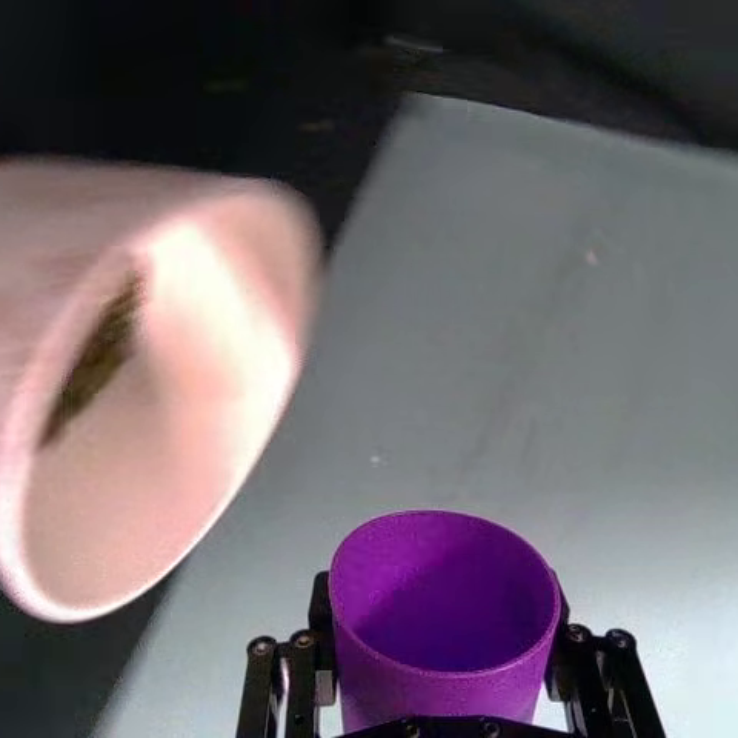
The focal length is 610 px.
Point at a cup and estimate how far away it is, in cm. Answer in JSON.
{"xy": [440, 608], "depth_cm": 16.1}
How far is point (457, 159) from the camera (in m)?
0.787
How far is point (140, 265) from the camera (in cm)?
22.3
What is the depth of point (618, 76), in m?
0.676
